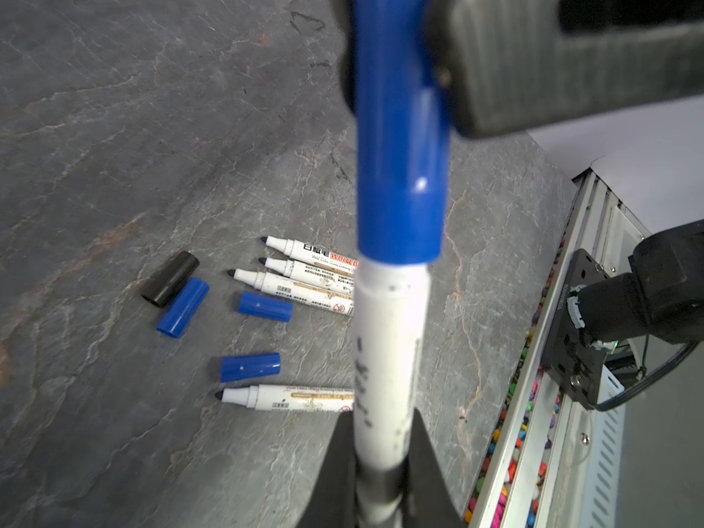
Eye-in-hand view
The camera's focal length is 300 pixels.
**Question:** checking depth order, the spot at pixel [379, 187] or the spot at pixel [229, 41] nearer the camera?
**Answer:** The spot at pixel [379, 187].

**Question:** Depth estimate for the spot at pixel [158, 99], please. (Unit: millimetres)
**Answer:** Around 245 mm.

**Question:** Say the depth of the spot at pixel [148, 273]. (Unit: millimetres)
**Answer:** Around 198 mm.

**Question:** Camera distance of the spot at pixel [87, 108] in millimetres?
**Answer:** Around 223 mm.

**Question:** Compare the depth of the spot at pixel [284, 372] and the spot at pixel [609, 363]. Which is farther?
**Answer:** The spot at pixel [609, 363].

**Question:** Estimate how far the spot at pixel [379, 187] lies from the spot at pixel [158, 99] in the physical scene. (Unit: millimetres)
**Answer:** Around 282 mm.

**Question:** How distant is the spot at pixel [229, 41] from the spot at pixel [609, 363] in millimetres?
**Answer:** Around 533 mm.

